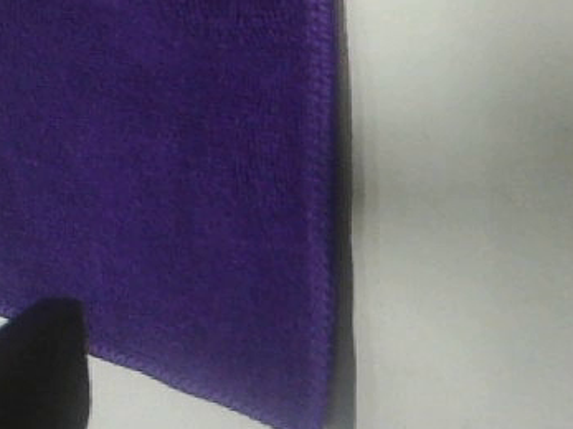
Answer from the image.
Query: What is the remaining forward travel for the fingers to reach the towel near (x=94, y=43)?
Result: 5.8 centimetres along the approach axis.
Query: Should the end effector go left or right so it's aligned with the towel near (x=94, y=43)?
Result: I'd say left.
